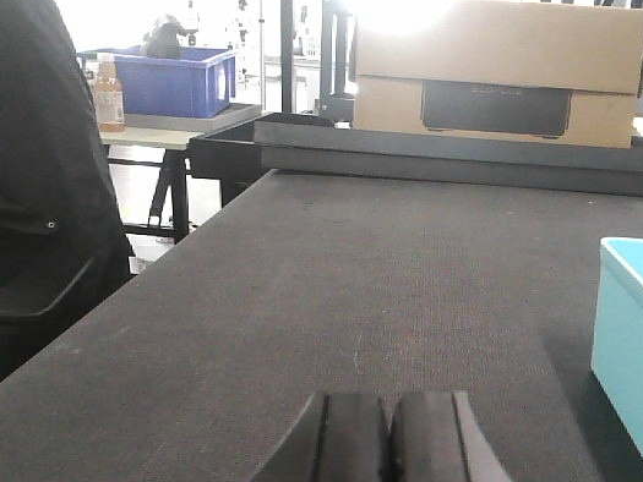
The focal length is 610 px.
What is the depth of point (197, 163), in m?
1.342
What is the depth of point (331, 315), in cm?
51.1
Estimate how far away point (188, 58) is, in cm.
166.8
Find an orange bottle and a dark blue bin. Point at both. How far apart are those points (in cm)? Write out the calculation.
Orange bottle: pixel (110, 93), depth ~ 139.8 cm
Dark blue bin: pixel (173, 81), depth ~ 146.2 cm
Offset across the image ~ 13.0 cm
Depth offset = 146.2 - 139.8 = 6.4 cm
Straight-line distance = sqrt(offset across the image**2 + depth offset**2) = sqrt(13.0**2 + 6.4**2) = 14.5 cm
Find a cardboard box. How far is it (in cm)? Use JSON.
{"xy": [501, 74], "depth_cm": 94.5}
